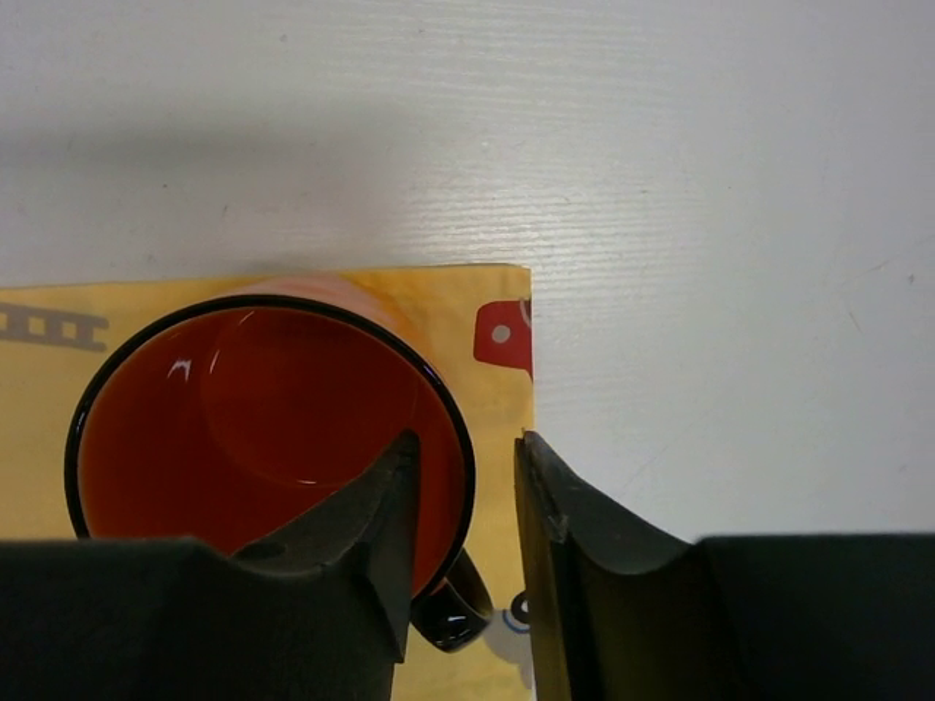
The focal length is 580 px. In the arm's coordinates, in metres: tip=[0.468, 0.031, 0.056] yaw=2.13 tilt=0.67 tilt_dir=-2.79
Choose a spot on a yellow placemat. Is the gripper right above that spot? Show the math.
Yellow placemat: pixel (60, 332)
Spot straight below the gripper: (467, 444)
Offset right in the image ≈ -0.125 m
Offset up in the image ≈ 0.025 m
Image right, in the arm's axes = (cos(yaw), sin(yaw)) = (cos(2.13), sin(2.13)) = (-0.531, 0.848)
Image up, in the arm's axes = (-sin(yaw), cos(yaw)) = (-0.848, -0.531)
Move = offset right × image right + offset up × image up = -0.125 × (-0.531, 0.848) + 0.025 × (-0.848, -0.531) = (0.045, -0.119) m
New position = tip + move = (0.468, 0.031) + (0.045, -0.119) = (0.513, -0.088) m
Length of the move = √(0.045² + (-0.119)²) = 0.127 m
Lined up (within 0.02 m)? 0.127 ≥ 0.02, so no
